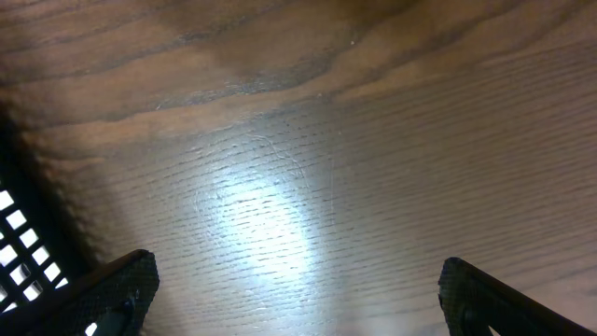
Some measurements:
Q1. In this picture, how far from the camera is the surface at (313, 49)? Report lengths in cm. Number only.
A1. 15.6

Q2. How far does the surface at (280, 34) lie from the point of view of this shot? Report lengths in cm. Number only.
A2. 15.3

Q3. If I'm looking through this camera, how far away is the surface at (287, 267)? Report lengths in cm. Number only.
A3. 20.6

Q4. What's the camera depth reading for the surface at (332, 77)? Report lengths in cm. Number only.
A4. 16.1

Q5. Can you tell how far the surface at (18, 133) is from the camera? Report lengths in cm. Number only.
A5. 17.2

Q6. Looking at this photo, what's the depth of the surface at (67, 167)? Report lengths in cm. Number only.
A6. 18.0

